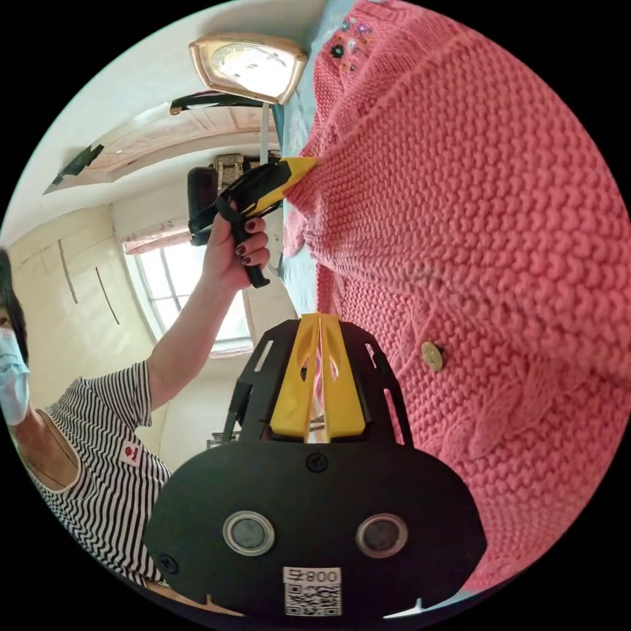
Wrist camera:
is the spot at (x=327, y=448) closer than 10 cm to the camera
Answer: yes
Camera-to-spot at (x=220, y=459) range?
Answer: about 4.3 cm
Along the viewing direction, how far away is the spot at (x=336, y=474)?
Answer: about 4.2 cm
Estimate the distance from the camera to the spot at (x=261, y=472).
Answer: about 4.1 cm
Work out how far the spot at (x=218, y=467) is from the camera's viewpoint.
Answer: about 4.1 cm
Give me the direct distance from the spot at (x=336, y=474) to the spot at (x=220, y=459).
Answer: about 3.5 cm
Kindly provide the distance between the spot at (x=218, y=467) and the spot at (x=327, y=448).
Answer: about 3.4 cm
